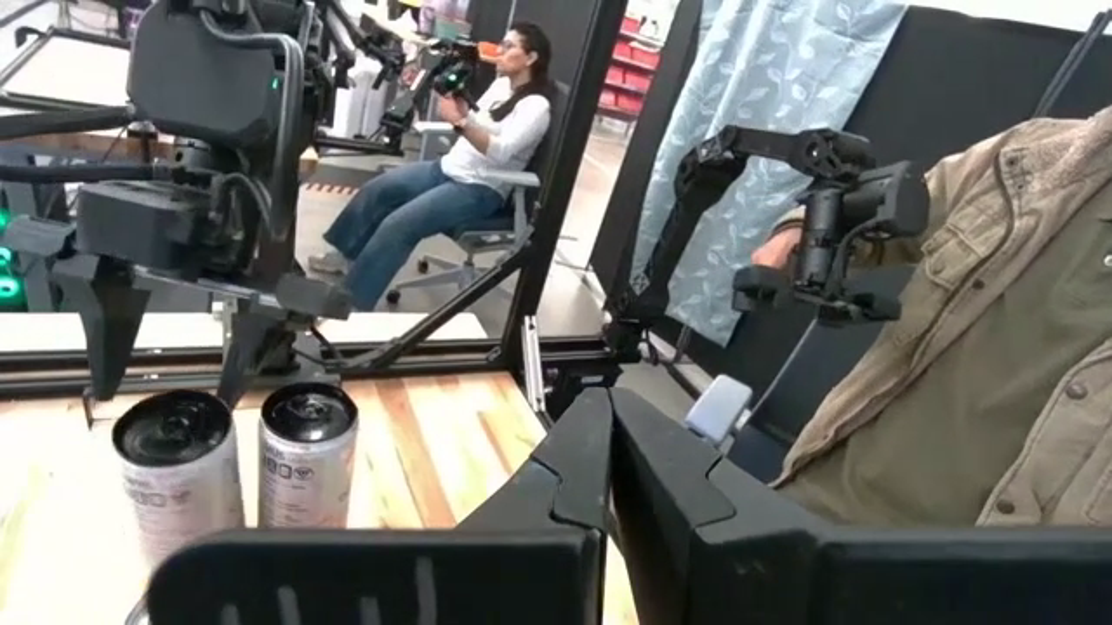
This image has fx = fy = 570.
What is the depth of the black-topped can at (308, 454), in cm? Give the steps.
Real size ≈ 5.2 cm
Edge pixels: (261, 454), (353, 454)
Apparent size = 353 - 261 = 92 px
Depth = focal length × real size / apparent size = 570 × 5.2 / 92 = 32.2 cm
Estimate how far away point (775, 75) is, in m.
2.116
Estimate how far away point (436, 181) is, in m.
2.346
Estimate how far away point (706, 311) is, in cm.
258.7
